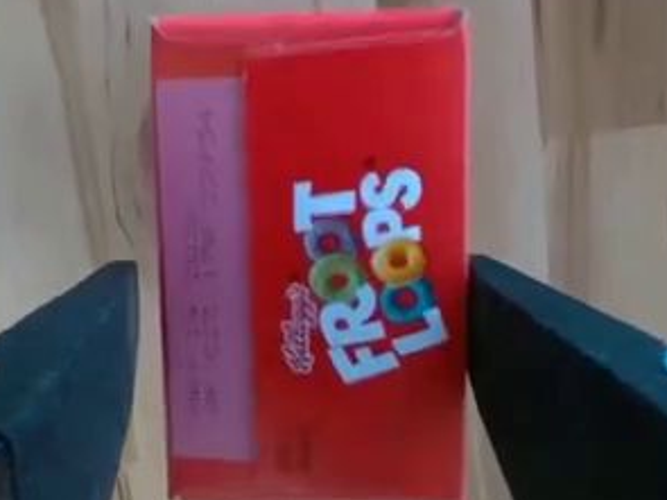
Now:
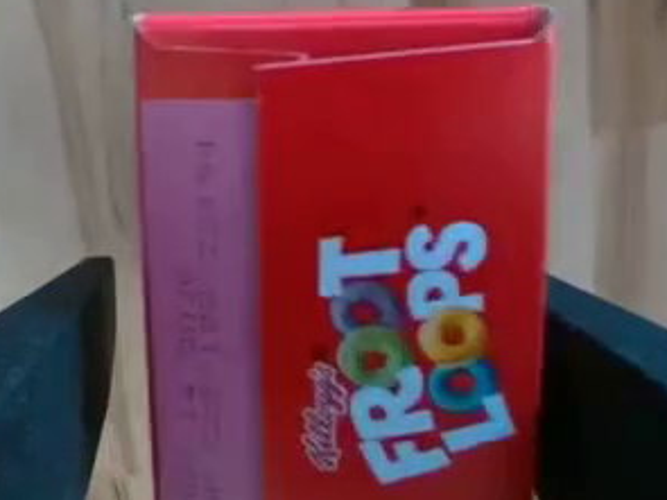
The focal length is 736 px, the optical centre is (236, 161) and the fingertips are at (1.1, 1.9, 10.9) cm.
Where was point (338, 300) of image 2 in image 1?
[309, 233]
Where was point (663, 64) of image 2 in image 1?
[603, 81]
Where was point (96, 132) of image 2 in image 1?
[101, 142]
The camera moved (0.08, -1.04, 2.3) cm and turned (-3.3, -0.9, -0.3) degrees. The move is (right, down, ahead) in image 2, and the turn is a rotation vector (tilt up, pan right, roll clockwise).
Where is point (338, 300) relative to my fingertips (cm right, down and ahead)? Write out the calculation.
Same point in image 1: (309, 233)
Lens distortion: small
Without the rotation = (309, 233) rotated by (3.3, 0.9, 0.3) degrees = (320, 191)
Parallax in y = 191 - 300 = -109 px
Pixels from centre = 191 - 161 = 30 px
Depth = (focal length * move down - pixels from centre * move ahead) / parallax = (736 * (-1.04) - 30 * 2.3) / (-109) = (-765.44 - 69) / (-109) = -834.44 / (-109) = 7.7 cm
Right of the camera = (x - centre x) * depth / focal length = (338 - 236) * 7.7 / 736 = 1.1 cm
Down from the camera = (y - centre y) * depth / focal length = (300 - 161) * 7.7 / 736 = 1.5 cm
Offset = (right, down, depth) - fingertips = (1.1, 1.5, 7.7) - (1.1, 1.9, 10.9) = (0.0, -0.4, -3.2) cm
Between the fingers? maybe
